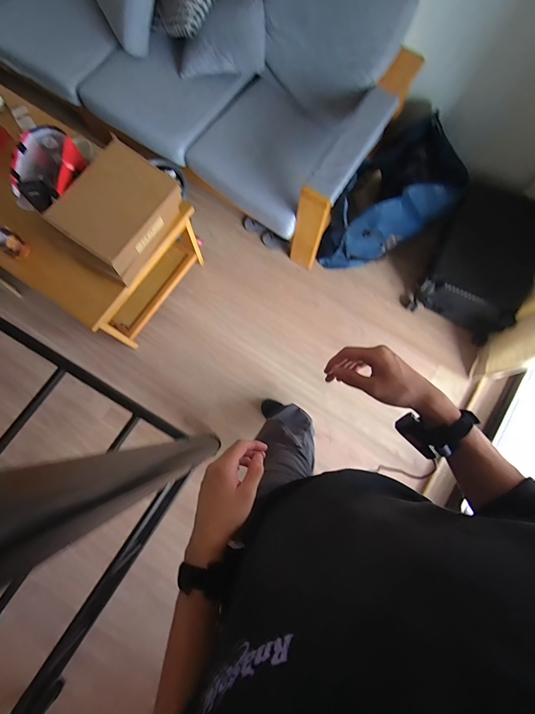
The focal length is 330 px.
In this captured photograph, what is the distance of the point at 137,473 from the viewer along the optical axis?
60.0 centimetres

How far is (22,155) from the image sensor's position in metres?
1.07

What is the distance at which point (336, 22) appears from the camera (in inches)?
49.51

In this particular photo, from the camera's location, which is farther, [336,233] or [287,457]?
[336,233]

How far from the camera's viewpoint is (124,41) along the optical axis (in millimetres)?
1493

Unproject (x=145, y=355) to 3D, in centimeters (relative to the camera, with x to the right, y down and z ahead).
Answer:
(-59.8, -0.5, 163.3)

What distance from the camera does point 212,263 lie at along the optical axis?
1724 millimetres

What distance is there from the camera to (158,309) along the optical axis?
5.362 feet

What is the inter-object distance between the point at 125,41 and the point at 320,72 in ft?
2.95

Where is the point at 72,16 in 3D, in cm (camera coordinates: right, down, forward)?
(-93.9, -163.3, 160.6)

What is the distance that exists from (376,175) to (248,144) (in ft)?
1.91

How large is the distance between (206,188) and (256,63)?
21.66 inches

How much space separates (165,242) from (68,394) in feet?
2.94

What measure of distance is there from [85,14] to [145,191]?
1328 millimetres

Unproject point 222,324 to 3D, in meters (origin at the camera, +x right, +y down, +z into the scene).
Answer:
(-0.227, -0.165, 1.703)

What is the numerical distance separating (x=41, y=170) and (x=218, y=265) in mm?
803

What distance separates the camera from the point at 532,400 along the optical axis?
1414mm

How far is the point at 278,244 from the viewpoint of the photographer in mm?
1748

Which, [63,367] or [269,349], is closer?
[63,367]

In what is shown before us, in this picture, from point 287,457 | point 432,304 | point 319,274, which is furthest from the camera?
point 319,274

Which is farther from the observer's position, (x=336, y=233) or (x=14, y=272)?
(x=336, y=233)

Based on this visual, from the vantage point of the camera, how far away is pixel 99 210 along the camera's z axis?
3.378 ft

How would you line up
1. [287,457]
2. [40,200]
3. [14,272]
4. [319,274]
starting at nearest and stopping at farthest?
[287,457], [40,200], [14,272], [319,274]
